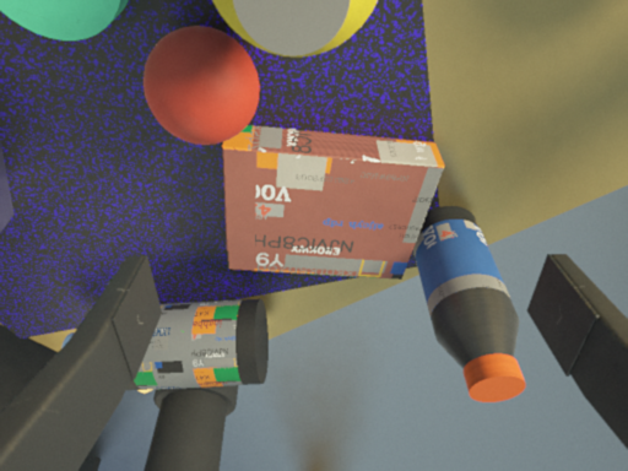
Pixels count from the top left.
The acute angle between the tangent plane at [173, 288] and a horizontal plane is 0 deg.
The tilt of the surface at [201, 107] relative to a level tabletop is 11 deg.
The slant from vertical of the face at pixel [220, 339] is 29 deg.
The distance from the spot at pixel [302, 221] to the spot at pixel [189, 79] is 12.0cm.
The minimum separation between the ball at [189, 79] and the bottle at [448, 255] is 14.8cm.
